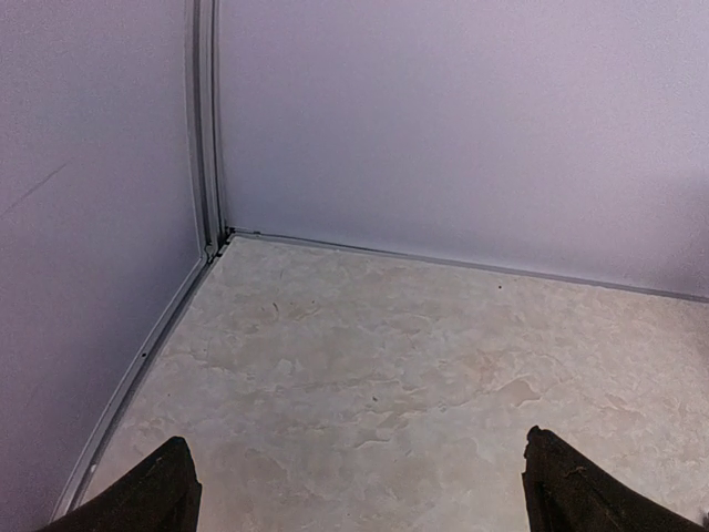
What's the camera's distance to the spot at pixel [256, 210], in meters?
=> Looks like 0.509 meters.
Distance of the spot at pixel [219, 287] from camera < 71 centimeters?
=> yes
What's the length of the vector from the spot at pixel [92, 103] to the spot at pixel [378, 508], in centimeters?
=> About 37.0 centimeters apart.
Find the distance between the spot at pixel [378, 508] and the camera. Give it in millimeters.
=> That's 234 millimeters.
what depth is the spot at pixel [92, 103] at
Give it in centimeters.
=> I'd estimate 24.2 centimeters.
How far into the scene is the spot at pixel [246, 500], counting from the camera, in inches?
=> 9.0 inches, roughly.
